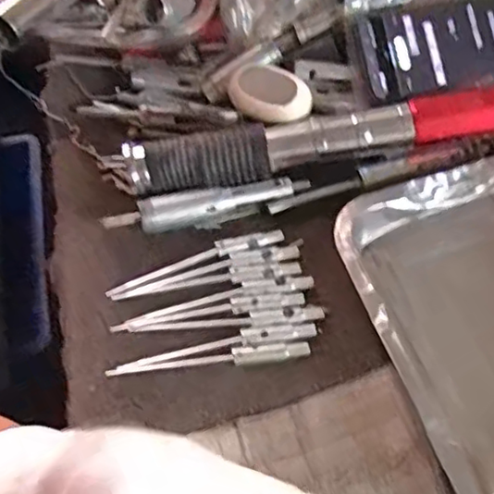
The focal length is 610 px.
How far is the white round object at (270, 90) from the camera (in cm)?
47.0
